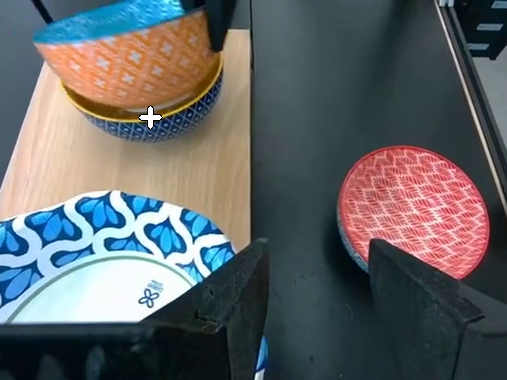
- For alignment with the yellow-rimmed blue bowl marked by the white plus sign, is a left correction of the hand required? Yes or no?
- yes
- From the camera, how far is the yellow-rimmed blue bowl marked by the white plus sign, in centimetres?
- 24.1 centimetres
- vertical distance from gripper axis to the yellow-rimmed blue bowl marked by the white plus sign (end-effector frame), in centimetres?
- up 2.4 centimetres
